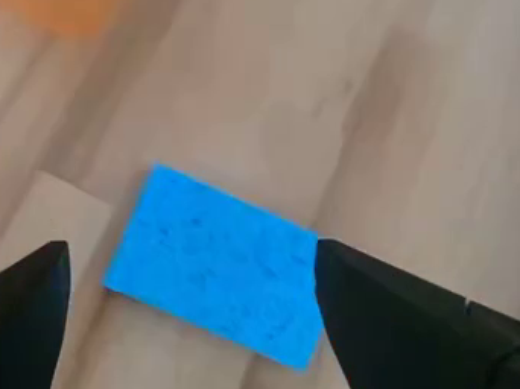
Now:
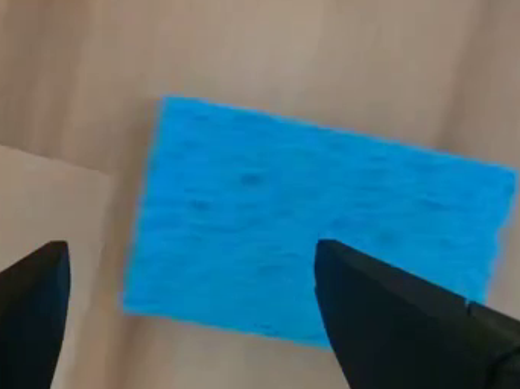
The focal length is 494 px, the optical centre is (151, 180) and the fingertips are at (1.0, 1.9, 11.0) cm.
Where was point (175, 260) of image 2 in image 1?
[145, 262]
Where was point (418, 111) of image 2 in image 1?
[302, 203]
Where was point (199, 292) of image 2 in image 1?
[155, 284]
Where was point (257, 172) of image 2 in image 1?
[203, 219]
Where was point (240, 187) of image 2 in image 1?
[192, 226]
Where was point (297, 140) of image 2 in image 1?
[229, 205]
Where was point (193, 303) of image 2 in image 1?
[150, 290]
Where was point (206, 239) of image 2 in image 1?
[165, 253]
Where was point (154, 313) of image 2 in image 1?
[125, 293]
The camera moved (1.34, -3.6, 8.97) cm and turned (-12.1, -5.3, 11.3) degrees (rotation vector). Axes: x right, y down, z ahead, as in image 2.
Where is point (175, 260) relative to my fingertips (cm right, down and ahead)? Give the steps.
Match in image 1: (145, 262)
Lens distortion: small
Without the rotation = (145, 262) rotated by (12.1, 5.3, -11.3) degrees = (196, 153)
Shift in y = 153 - 260 = -107 px
Pixels from centre = 153 - 180 = -27 px
Depth = (focal length * move down - pixels from centre * move ahead) / shift = (494 * (-3.6) - (-27) * 8.97) / (-107) = (-1778.4 - (-242.19)) / (-107) = -1536.21 / (-107) = 14.4 cm
Right of the camera = (x - centre x) * depth / focal length = (175 - 151) * 14.4 / 494 = 0.7 cm
Down from the camera = (y - centre y) * depth / focal length = (260 - 180) * 14.4 / 494 = 2.3 cm
Offset = (right, down, depth) - fingertips = (0.7, 2.3, 14.4) - (1.0, 1.9, 11.0) = (-0.3, 0.4, 3.4) cm
Is that point where the fingertips would close? no
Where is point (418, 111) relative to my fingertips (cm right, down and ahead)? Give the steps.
Match in image 1: (302, 203)
Lens distortion: small
Without the rotation = (302, 203) rotated by (12.1, 5.3, -11.3) degrees = (348, 61)
Shift in x = 348 - 418 = -70 px
Pixels from centre = 348 - 151 = 197 px
Depth = (focal length * move right - pixels from centre * move ahead) / shift = (494 * 1.34 - 197 * 8.97) / (-70) = (661.96 - 1767.09) / (-70) = -1105.13 / (-70) = 15.8 cm
Right of the camera = (x - centre x) * depth / focal length = (418 - 151) * 15.8 / 494 = 8.5 cm
Down from the camera = (y - centre y) * depth / focal length = (111 - 180) * 15.8 / 494 = -2.2 cm
Offset = (right, down, depth) - fingertips = (8.5, -2.2, 15.8) - (1.0, 1.9, 11.0) = (7.5, -4.1, 4.8) cm
Is that point where the fingertips would close? no
